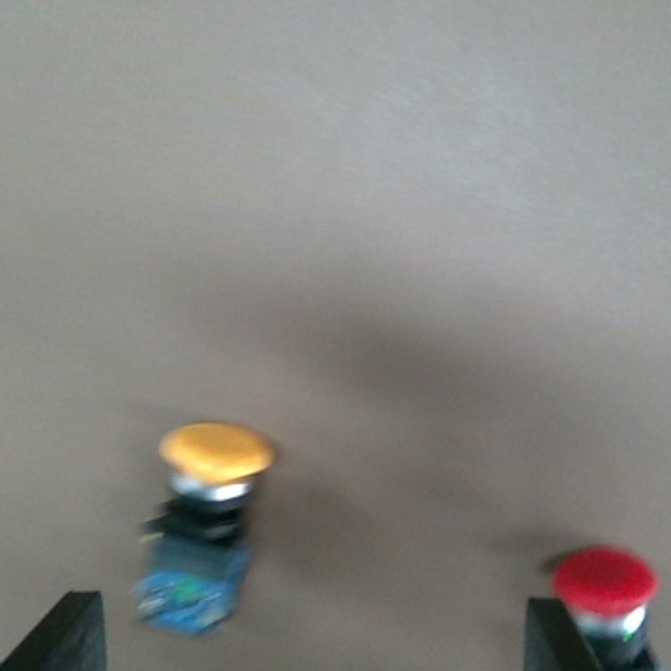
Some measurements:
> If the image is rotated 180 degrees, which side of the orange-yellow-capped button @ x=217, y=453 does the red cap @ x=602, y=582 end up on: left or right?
Left
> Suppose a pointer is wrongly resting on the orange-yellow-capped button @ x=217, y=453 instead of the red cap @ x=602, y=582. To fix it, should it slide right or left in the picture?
Right
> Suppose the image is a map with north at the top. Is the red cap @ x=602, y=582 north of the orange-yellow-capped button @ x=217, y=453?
No
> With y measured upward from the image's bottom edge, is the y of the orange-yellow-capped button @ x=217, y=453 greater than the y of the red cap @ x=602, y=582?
Yes
